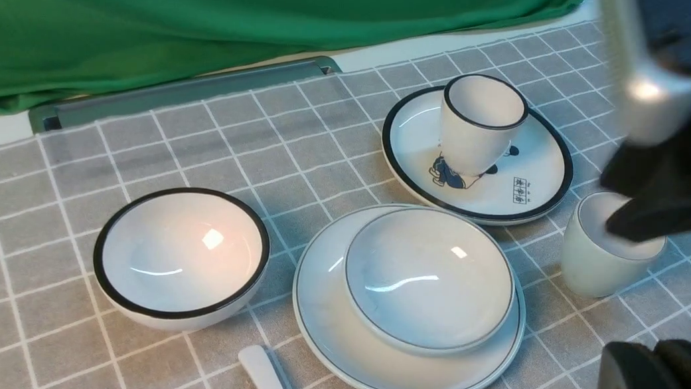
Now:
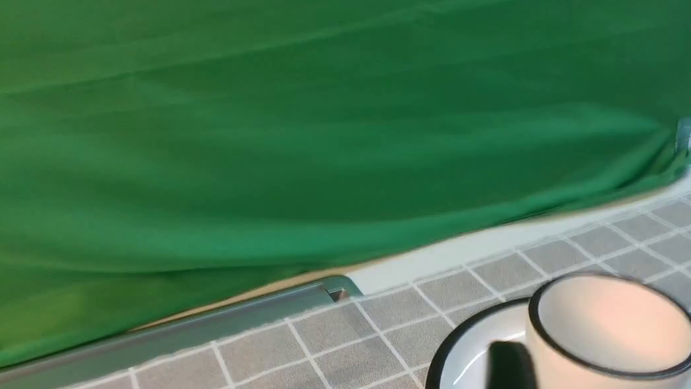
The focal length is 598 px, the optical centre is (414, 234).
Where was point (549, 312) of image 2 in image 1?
[454, 94]
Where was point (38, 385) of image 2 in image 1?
[147, 103]
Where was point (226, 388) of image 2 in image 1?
[264, 118]
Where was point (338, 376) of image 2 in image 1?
[330, 119]
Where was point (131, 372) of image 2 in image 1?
[203, 102]
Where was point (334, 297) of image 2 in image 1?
[324, 71]
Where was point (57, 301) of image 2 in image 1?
[152, 52]
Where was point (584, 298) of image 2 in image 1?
[475, 88]
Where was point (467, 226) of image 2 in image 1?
[415, 31]
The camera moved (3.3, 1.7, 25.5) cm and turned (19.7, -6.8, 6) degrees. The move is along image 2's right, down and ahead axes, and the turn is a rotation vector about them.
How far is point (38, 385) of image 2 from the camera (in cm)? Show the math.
In image 1: (147, 103)
Lens distortion: small
Without the rotation = (147, 103) rotated by (-19.7, 6.8, -6) degrees = (229, 336)
Parallax in x = 229 - 38 = 191 px
Pixels from centre = 229 - 414 = -185 px
Depth = (focal length * move right - pixels from centre * move ahead) / parallax = (598 * 3.3 - (-185) * 25.5) / 191 = (1973.4 - (-4717.5)) / 191 = 6690.9 / 191 = 35.0 cm
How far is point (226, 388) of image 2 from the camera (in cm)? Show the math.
In image 1: (264, 118)
Lens distortion: small
Without the rotation = (264, 118) rotated by (-19.7, 6.8, -6) degrees = (338, 338)
Parallax in x = 338 - 226 = 112 px
Pixels from centre = 338 - 414 = -76 px
Depth = (focal length * move right - pixels from centre * move ahead) / parallax = (598 * 3.3 - (-76) * 25.5) / 112 = (1973.4 - (-1938)) / 112 = 3911.4 / 112 = 34.9 cm
